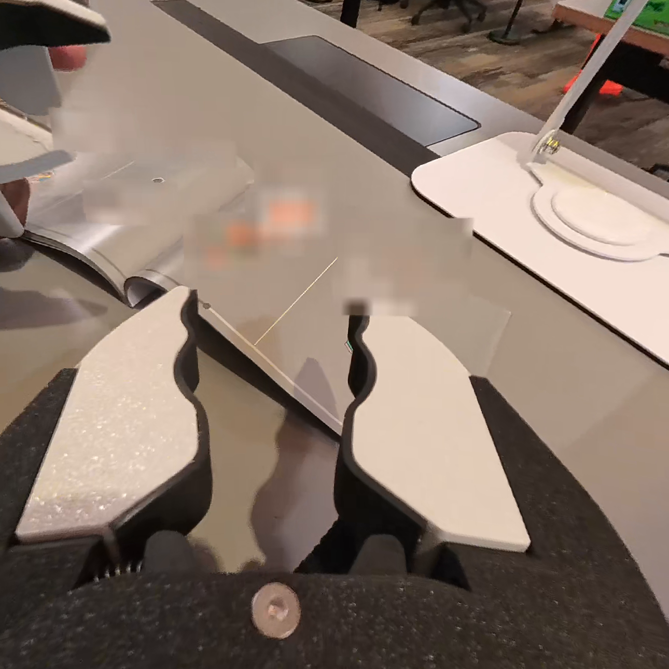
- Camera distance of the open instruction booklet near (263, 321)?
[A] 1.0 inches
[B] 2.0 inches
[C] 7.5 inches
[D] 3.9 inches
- [C]
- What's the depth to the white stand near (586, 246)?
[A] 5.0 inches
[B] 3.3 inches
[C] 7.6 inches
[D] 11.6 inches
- [D]
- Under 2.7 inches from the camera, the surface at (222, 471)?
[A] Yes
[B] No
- [B]
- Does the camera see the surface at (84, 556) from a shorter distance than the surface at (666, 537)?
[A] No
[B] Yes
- [B]
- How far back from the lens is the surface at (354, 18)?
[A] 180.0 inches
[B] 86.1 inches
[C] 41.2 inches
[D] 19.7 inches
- [B]
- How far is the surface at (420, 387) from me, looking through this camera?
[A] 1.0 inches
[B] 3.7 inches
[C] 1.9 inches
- [B]
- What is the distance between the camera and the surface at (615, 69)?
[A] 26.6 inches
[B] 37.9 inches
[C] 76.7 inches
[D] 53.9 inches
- [D]
